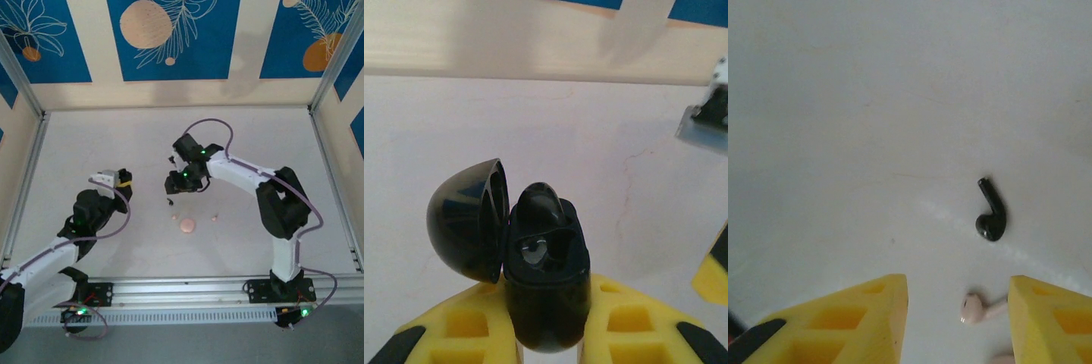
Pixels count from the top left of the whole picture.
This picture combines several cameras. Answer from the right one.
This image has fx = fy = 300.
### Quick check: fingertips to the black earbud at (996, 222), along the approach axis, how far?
Around 5.7 cm to go.

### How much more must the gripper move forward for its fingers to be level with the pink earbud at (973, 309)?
Still 4.9 cm.

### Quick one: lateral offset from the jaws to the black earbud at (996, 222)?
It comes to 1.9 cm right.

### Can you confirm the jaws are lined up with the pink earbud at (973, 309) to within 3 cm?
no

